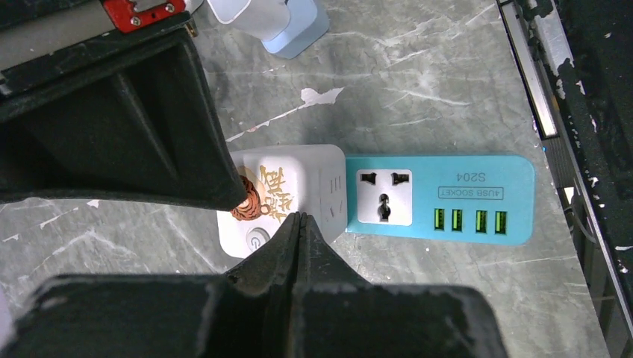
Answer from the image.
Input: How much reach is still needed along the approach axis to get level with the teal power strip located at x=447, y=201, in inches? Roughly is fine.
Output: 1 in
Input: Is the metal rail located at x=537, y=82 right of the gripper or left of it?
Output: right
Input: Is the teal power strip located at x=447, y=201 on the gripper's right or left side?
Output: right
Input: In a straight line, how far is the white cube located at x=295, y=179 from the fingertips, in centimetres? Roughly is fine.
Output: 2 cm
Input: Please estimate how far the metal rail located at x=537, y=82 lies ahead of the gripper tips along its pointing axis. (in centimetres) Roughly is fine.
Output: 8 cm
